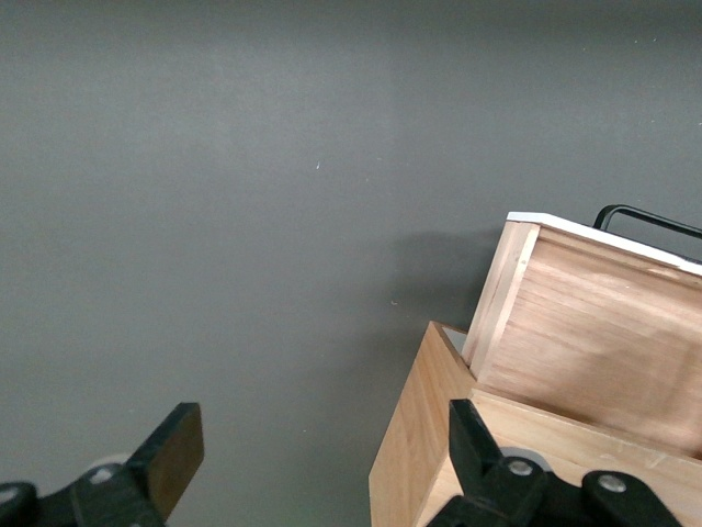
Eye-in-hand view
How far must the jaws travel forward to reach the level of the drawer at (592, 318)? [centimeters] 28.5 cm
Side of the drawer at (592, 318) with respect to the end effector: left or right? Right
